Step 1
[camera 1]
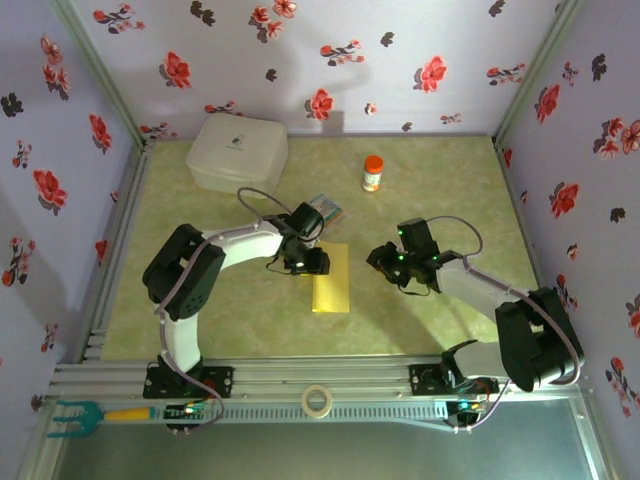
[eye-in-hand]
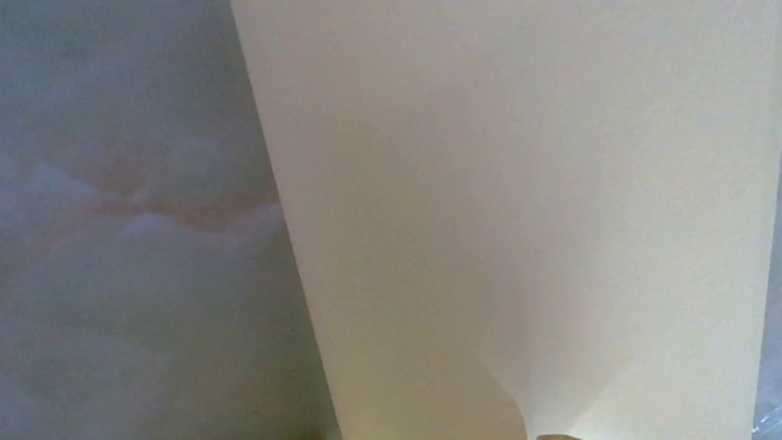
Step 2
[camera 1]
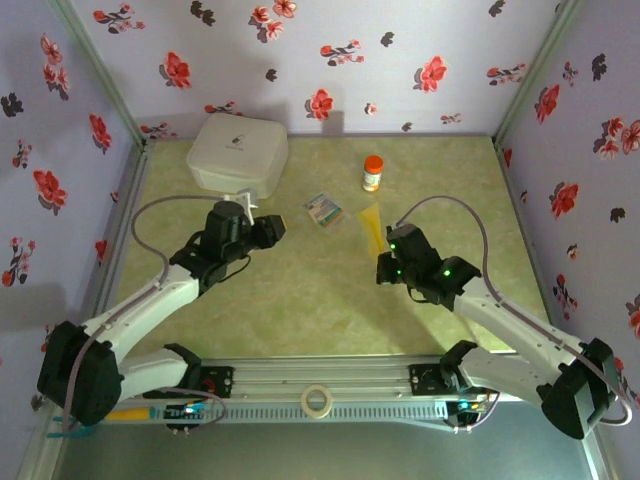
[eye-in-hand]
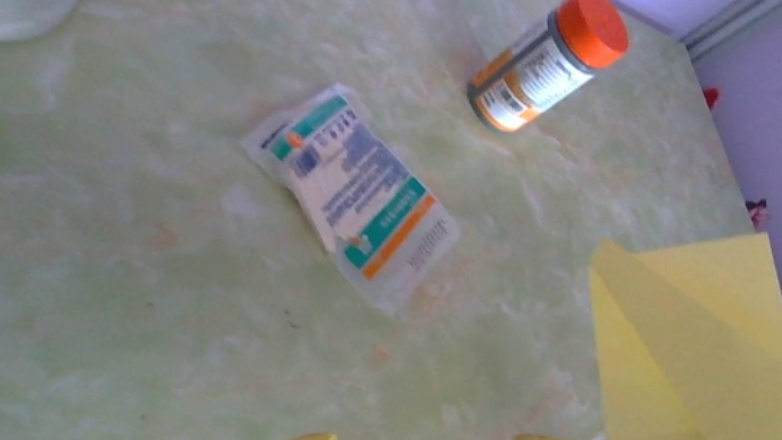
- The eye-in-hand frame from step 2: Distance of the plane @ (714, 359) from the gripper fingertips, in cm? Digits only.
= 21.7
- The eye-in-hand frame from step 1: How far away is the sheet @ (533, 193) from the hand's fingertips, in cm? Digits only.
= 4.3
